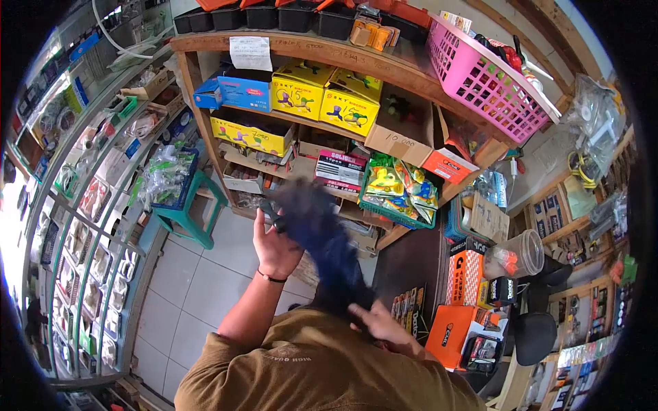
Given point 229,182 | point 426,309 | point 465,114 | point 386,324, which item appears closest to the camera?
point 386,324

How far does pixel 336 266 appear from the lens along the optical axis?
1.061 feet

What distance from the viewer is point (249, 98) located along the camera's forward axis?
1.824 ft

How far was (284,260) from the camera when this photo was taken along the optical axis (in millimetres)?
349

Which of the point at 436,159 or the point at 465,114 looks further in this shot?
the point at 436,159

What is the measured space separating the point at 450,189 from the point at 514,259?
369 mm

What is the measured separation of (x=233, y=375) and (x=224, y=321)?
0.567 ft

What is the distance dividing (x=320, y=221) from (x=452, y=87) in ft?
1.185

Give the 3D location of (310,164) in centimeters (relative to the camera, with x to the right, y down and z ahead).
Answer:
(-4.1, -17.6, 82.6)

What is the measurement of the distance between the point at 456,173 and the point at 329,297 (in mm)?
529

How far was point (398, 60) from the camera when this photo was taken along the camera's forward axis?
343 millimetres

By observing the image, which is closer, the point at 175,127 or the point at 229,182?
the point at 229,182

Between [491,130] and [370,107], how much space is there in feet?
1.093

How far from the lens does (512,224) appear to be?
1.058m

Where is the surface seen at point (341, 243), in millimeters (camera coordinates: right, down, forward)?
(34, 55, 339)

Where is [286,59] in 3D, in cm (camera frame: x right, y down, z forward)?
(-10.4, -44.9, 50.8)

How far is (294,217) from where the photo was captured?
1.095 ft

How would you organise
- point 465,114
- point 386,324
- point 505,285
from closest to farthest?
point 386,324
point 465,114
point 505,285

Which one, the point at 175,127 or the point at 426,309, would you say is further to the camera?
the point at 175,127

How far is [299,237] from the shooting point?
339 millimetres

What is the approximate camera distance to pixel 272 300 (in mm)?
344

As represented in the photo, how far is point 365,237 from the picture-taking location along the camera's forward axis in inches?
49.32

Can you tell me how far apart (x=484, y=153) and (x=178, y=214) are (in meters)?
1.319
